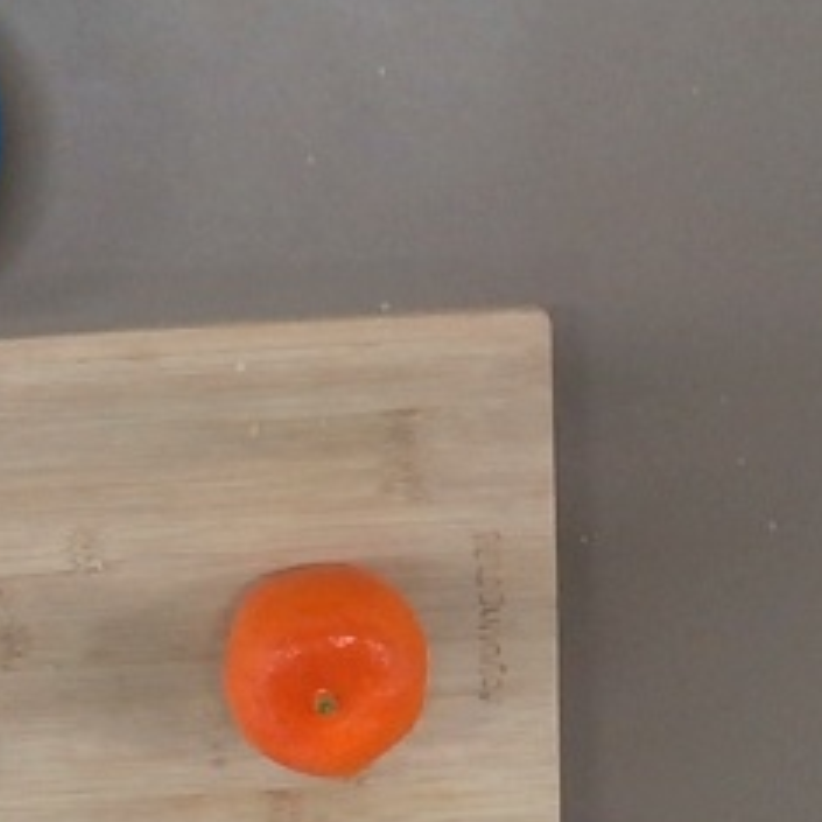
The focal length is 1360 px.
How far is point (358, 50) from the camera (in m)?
0.496
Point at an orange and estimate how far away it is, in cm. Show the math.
Pixel: (327, 666)
Opposite edges: (325, 564), (325, 774)
Span in the image = 774 - 564 = 210 px
Physical span: about 7.4 cm
Depth = focal length * physical span / span in the image = 1360 * 7.4 / 210 = 47.9 cm
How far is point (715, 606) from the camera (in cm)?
53.5
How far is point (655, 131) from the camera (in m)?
0.501
